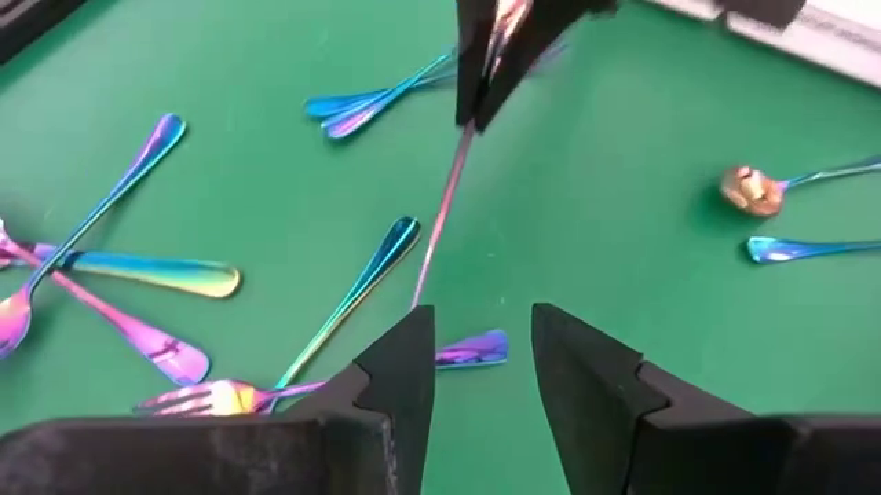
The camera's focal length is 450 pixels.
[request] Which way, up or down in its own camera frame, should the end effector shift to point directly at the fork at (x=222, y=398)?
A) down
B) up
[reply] A
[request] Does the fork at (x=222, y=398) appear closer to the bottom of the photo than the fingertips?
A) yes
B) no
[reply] A
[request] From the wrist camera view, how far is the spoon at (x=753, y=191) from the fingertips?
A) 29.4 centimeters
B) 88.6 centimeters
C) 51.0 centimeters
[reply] A
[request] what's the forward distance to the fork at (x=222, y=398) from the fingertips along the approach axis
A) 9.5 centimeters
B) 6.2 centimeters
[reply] A
